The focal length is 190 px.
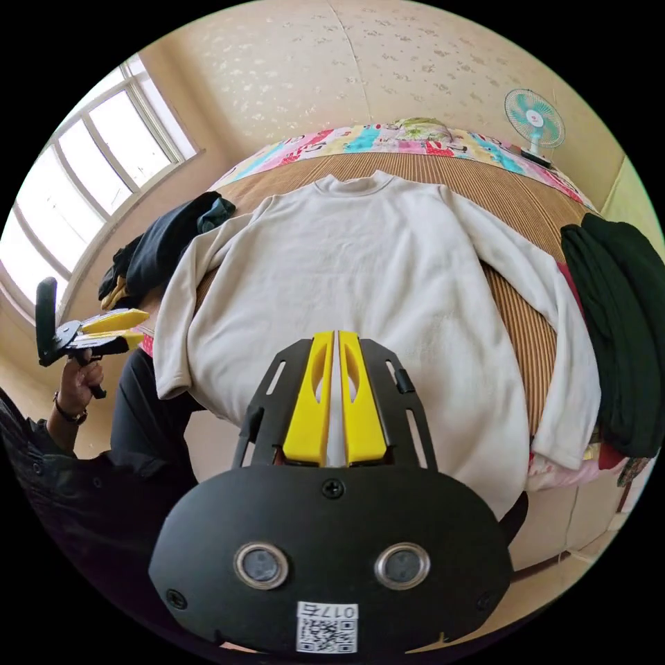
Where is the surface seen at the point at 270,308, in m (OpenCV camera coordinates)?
(-0.077, -0.038, 0.247)

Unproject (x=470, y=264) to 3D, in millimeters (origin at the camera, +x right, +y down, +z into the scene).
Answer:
(171, -89, 193)

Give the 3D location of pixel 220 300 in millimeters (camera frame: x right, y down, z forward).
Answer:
(-168, -57, 272)

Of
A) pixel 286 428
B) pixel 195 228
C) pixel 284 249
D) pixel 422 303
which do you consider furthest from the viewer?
pixel 195 228

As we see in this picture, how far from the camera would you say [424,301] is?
7.65 inches

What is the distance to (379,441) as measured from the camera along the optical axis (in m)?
0.062

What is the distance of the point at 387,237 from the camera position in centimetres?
24.9

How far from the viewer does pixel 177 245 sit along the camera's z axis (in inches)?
14.66

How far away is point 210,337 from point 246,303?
0.072 m

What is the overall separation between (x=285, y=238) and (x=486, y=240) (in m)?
0.319

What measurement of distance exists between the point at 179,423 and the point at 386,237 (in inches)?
22.50

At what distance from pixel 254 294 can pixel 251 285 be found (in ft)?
0.073

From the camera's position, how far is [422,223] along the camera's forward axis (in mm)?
239

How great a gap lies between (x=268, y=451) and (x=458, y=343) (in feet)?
0.603

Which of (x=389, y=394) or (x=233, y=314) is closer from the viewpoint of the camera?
(x=389, y=394)

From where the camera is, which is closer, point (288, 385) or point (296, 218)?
point (288, 385)

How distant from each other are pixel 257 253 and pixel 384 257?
0.208 meters

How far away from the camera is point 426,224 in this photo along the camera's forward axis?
0.236 metres

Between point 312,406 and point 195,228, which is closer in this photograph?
point 312,406

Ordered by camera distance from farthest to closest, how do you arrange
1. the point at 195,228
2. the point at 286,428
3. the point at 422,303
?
1. the point at 195,228
2. the point at 422,303
3. the point at 286,428

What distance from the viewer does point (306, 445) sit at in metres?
0.062

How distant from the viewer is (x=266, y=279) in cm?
27.1

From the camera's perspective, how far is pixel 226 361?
0.738ft
